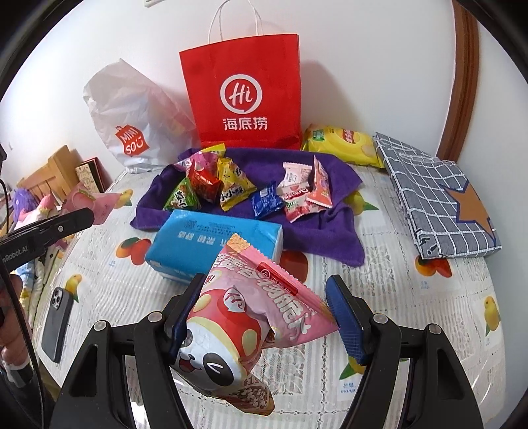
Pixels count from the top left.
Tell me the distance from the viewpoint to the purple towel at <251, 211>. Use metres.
Looks like 0.321 m.
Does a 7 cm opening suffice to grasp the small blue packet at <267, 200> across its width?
Yes.
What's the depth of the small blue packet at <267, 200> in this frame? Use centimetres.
Roughly 30.4 cm from the viewpoint.
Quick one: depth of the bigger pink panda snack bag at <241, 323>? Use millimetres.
70 mm, roughly.
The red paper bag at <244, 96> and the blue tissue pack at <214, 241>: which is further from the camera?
It's the red paper bag.
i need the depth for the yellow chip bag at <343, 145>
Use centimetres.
It's roughly 39.1 cm from the lens.
